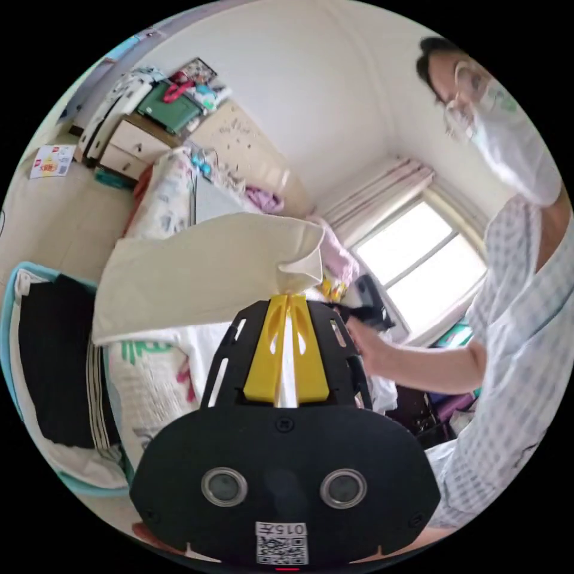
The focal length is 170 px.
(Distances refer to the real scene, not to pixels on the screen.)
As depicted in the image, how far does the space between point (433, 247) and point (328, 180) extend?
141.2cm

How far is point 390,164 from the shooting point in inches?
57.78

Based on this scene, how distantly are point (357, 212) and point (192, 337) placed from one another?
1.868 m

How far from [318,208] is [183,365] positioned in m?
2.098

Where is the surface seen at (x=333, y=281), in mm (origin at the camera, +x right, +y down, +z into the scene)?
(324, -83, 1202)

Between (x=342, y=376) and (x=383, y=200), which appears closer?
(x=342, y=376)

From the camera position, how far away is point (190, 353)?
0.712 feet

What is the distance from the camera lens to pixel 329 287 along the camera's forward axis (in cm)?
121.4

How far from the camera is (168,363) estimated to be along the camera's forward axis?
0.180m

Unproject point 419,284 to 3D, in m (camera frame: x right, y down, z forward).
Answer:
(1.369, -0.094, 1.453)

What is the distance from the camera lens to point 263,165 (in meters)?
1.227

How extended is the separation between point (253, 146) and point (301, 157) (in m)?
0.513

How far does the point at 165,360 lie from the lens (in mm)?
179

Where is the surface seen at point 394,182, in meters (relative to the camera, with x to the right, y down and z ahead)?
(1.187, -1.244, 1.414)

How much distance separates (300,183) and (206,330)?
6.011ft

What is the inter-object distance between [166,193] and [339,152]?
1764 millimetres

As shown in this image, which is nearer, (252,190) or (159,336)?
(159,336)

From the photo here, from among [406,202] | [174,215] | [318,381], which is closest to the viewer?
[318,381]

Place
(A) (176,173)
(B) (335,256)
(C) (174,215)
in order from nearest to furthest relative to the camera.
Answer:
(C) (174,215) → (A) (176,173) → (B) (335,256)

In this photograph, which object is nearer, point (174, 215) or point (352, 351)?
point (352, 351)

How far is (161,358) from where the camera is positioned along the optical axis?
0.176 metres

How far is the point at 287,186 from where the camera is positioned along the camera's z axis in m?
1.536

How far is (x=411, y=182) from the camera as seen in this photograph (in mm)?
1324
